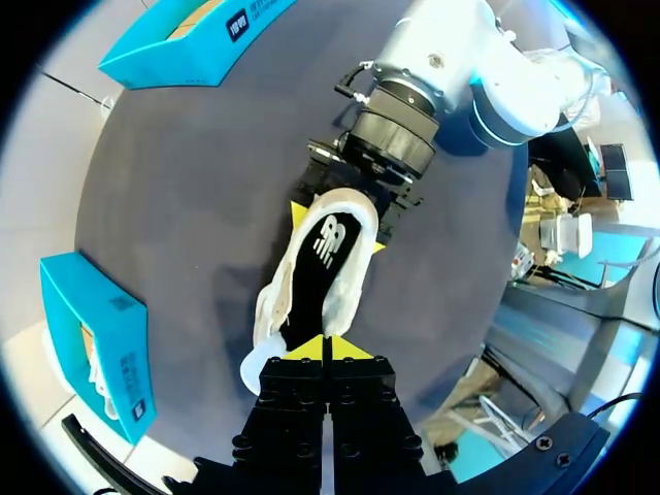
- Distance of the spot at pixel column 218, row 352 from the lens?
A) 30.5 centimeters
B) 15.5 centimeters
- A
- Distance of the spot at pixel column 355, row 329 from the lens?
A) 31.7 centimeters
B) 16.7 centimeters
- A
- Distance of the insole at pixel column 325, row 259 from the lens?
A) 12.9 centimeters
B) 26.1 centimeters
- B
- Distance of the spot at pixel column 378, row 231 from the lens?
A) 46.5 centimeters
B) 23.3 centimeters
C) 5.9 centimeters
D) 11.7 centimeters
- B
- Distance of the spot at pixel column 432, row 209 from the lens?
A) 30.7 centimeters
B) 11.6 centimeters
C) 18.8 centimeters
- A
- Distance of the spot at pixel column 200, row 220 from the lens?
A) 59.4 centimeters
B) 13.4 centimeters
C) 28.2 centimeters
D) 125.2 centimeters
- C
